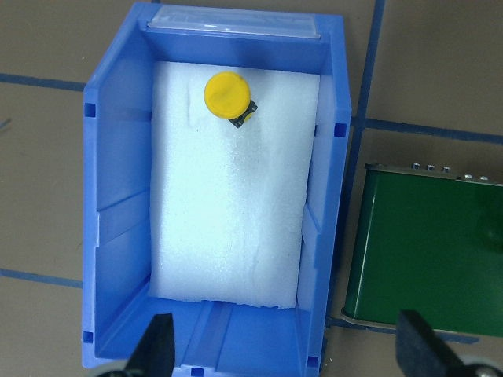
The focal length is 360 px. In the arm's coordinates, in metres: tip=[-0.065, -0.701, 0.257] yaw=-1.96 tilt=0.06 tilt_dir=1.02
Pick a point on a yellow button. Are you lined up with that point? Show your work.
Yellow button: pixel (228, 96)
Going straight down, the gripper lands at: (279, 220)
Offset right in the image ≈ -0.040 m
Offset up in the image ≈ 0.120 m
Image right, in the arm's axes = (cos(yaw), sin(yaw)) = (cos(-1.96), sin(-1.96)) = (-0.379, -0.925)
Image up, in the arm's axes = (-sin(yaw), cos(yaw)) = (0.925, -0.379)
Move = offset right * image right + offset up * image up = -0.040 * (-0.379, -0.925) + 0.120 * (0.925, -0.379) = (0.126, -0.008) m
Goal = tip + move = (-0.065, -0.701) + (0.126, -0.008) = (0.061, -0.709) m
Distance to move = sqrt(0.126^2 + (-0.008)^2) = 0.126 m
Lined up (within 0.02 m)? 0.126 >= 0.02, so no
